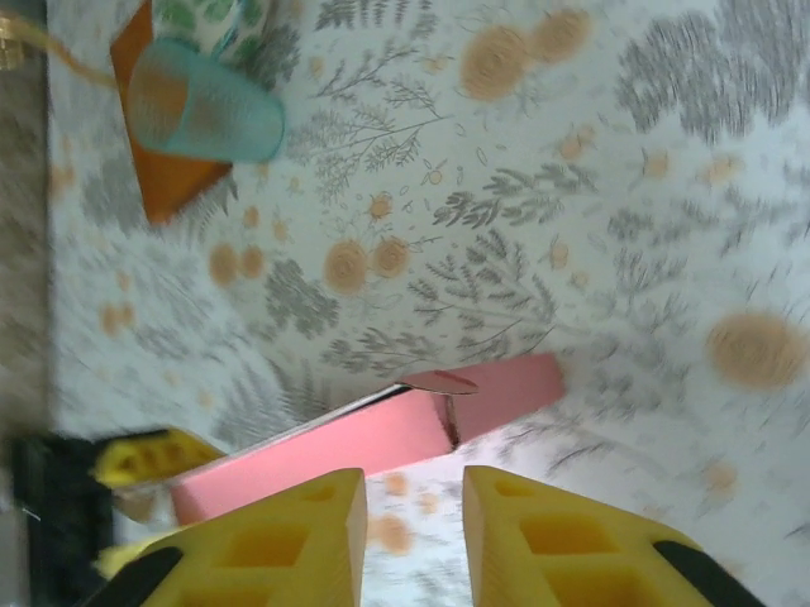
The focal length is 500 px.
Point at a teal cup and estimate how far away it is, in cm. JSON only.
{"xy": [193, 108], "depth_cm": 32.3}
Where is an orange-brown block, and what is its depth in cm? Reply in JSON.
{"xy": [170, 180], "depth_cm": 46.8}
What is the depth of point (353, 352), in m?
0.373
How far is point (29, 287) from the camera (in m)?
0.693
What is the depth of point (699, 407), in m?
0.251
